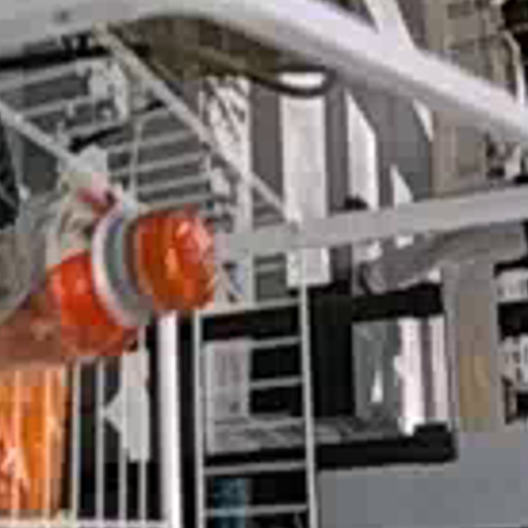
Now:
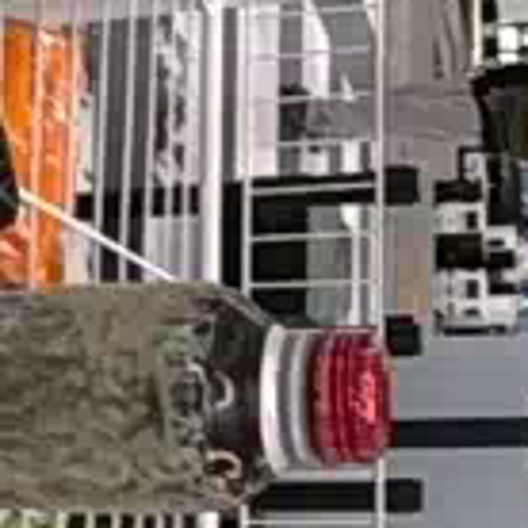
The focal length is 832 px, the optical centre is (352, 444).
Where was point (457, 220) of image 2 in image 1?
[519, 287]
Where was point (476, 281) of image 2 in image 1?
out of view
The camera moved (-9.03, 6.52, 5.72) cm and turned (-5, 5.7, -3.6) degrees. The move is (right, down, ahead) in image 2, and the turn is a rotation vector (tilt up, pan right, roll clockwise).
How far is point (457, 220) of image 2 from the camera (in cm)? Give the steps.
In image 1: (519, 287)
Lens distortion: small
Corrected for the turn = (519, 287) rotated by (5, -5.7, 3.6) degrees = (449, 222)
Shift in x = 449 - 457 = -8 px, too small to triangulate
Depth ~ 853.0 cm
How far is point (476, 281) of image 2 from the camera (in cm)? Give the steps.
In image 1: out of view, so can't triangulate
Depth ~ 846.2 cm
